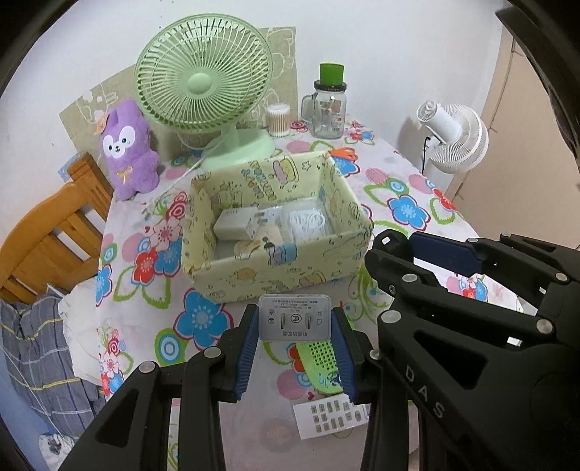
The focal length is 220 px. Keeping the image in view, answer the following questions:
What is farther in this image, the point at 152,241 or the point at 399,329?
the point at 152,241

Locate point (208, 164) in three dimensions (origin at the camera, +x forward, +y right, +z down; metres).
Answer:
(0.431, -0.182, -0.192)

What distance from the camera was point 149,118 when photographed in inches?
10.22

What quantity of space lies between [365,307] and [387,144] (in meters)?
0.423

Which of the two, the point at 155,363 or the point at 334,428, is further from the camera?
the point at 334,428

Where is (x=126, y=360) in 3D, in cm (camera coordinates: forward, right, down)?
(23.3, -24.6, 15.9)

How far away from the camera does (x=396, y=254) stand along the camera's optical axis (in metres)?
0.134

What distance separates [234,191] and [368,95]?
58.0 centimetres

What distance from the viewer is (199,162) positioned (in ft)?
1.435

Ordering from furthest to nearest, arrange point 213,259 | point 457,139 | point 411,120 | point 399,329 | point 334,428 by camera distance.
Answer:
point 411,120, point 457,139, point 213,259, point 334,428, point 399,329

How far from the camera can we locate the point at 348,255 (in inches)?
9.40

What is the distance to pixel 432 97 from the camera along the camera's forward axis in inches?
23.73

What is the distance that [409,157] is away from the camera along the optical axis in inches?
34.23

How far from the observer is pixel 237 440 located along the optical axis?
0.615 ft

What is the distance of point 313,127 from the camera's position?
474 mm

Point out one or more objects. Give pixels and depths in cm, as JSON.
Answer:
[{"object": "white charger plug", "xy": [295, 317], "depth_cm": 11.0}]

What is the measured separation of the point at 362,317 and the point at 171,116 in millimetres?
406

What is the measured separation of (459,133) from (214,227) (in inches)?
32.01
